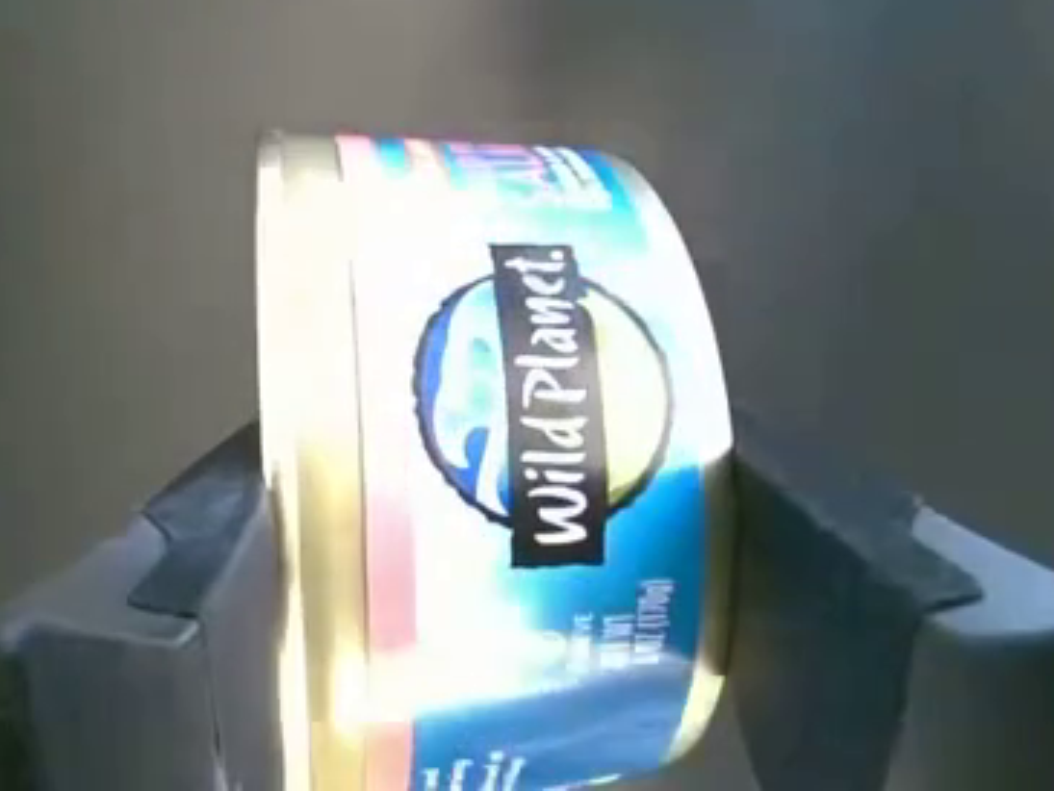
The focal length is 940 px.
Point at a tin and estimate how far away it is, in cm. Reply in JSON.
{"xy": [492, 382], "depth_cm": 8.3}
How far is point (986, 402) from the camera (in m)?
0.237
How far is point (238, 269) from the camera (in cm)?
27.5
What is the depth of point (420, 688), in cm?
8.1
